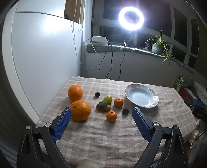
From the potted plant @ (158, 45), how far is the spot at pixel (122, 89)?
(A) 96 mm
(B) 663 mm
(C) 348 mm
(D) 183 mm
(B) 663 mm

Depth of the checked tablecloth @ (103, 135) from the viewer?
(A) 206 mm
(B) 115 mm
(A) 206 mm

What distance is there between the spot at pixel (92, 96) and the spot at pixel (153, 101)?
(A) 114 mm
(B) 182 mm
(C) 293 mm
(C) 293 mm

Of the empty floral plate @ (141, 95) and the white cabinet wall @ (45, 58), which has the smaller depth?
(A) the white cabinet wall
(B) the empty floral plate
(A) the white cabinet wall

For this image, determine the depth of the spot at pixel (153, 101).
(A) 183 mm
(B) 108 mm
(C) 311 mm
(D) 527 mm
(C) 311 mm

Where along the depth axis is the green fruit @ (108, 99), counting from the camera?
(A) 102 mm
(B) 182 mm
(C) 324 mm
(C) 324 mm

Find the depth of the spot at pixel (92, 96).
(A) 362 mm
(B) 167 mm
(A) 362 mm

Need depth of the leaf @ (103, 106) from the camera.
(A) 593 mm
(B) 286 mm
(B) 286 mm

